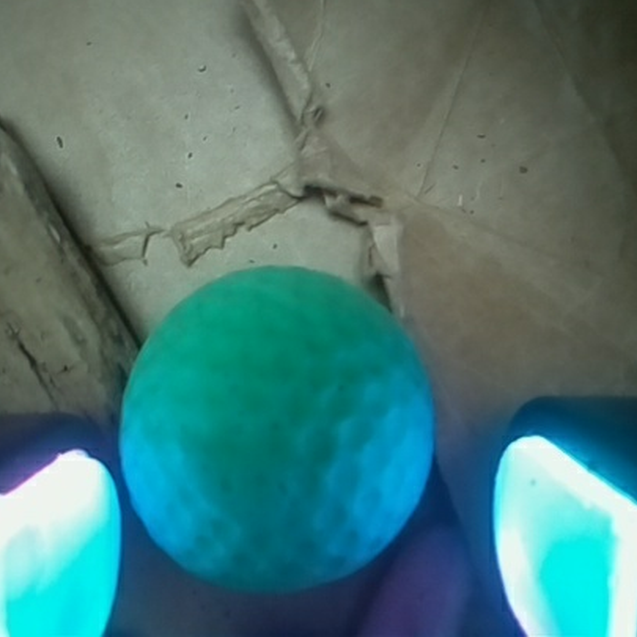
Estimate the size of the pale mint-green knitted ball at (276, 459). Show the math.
True span ≈ 3.8 cm
Edges: (276, 266), (276, 592)
Apparent span = 592 − 266 = 326 px
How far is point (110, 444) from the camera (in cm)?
7.4
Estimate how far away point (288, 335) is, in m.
0.057
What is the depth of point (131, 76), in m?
0.088
